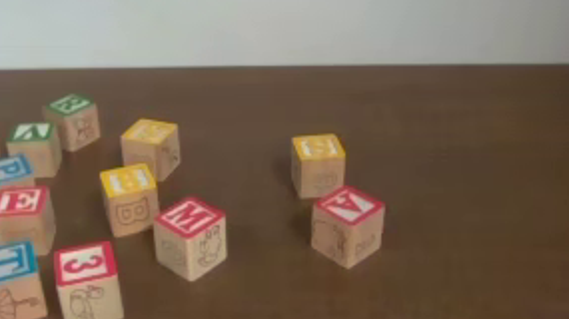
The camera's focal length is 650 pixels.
### To line the pale block @ (346,212) up horizontally with the yellow block @ (128,178) in the image, which way should it not slide, left or right? Return JSON.
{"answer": "right"}

### From the camera's view, which of the two is not the rightmost: the pale block @ (346,212) or the yellow block @ (128,178)? Return JSON.
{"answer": "the yellow block"}

